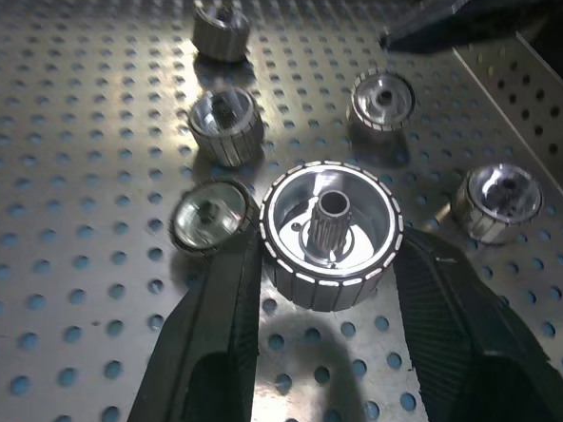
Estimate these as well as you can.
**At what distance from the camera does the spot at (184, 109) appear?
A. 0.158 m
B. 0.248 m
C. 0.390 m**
B. 0.248 m

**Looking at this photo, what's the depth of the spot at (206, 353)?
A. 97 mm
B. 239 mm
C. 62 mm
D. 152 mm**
C. 62 mm

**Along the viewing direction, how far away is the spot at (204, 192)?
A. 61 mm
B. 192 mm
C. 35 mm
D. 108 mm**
B. 192 mm

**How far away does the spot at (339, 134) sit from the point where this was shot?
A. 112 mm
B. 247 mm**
B. 247 mm

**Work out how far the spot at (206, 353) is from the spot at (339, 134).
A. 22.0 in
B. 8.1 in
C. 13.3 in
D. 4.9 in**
B. 8.1 in

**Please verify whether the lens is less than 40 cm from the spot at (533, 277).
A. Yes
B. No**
A. Yes

